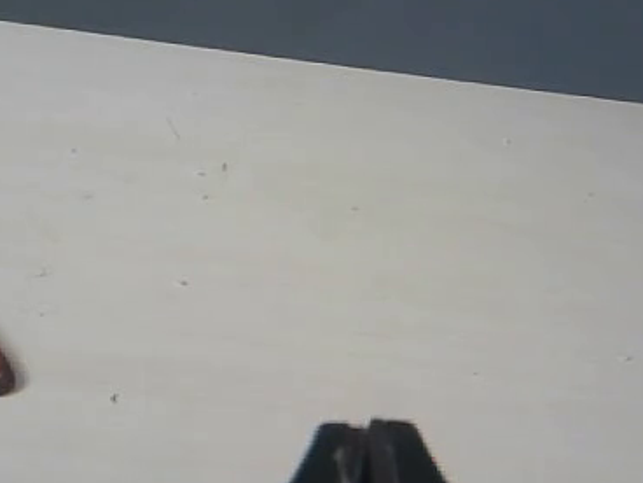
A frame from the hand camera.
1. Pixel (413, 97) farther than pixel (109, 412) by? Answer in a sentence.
The depth gap between pixel (109, 412) and the farther pixel (413, 97) is 28.3 cm.
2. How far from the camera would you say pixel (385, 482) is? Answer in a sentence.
The depth of pixel (385, 482) is 9.6 cm.
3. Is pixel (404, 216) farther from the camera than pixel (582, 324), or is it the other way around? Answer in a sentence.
Of pixel (404, 216) and pixel (582, 324), the camera is farther from pixel (404, 216).
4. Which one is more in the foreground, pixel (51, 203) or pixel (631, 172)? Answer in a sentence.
Between pixel (51, 203) and pixel (631, 172), the one more in the foreground is pixel (51, 203).
